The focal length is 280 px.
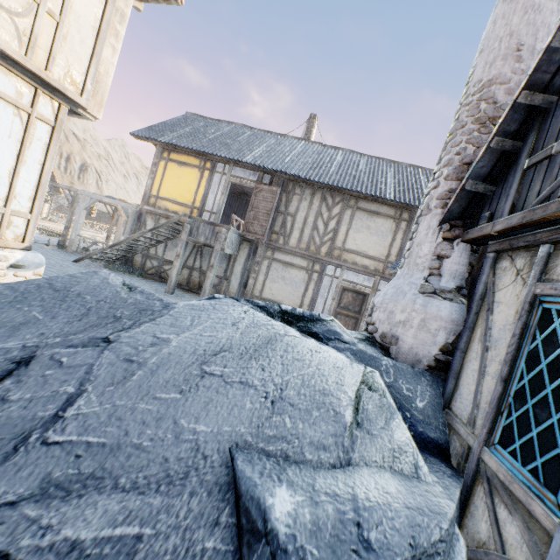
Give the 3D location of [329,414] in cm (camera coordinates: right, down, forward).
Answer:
(39, 107, 222)

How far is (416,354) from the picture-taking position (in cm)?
343

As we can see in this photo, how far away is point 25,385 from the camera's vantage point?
1.79 metres

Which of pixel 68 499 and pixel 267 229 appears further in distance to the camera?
pixel 267 229

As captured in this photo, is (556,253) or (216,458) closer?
(216,458)

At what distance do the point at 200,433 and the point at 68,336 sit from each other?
1.25 m

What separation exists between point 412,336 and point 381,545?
2281mm

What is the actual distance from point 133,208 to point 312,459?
45.3ft

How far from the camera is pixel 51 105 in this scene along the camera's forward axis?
518cm

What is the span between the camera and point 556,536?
159cm

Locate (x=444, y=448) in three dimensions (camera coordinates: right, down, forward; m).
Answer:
(1.66, 1.71, 2.84)

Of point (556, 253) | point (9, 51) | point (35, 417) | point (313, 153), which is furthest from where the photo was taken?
point (313, 153)

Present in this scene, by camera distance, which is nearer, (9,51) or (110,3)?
(9,51)

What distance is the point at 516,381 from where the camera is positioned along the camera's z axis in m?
2.26

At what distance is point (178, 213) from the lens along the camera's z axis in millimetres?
12523

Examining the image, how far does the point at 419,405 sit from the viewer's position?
3.09 m

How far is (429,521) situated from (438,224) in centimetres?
319

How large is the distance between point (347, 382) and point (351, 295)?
30.3 ft

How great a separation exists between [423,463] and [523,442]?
73 cm

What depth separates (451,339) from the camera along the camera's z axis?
10.8 feet

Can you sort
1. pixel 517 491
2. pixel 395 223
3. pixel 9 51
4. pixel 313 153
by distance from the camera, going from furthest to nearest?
pixel 313 153
pixel 395 223
pixel 9 51
pixel 517 491

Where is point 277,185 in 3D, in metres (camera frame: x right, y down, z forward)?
(-0.09, -4.02, 11.86)

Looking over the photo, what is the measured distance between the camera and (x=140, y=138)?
12.4 meters
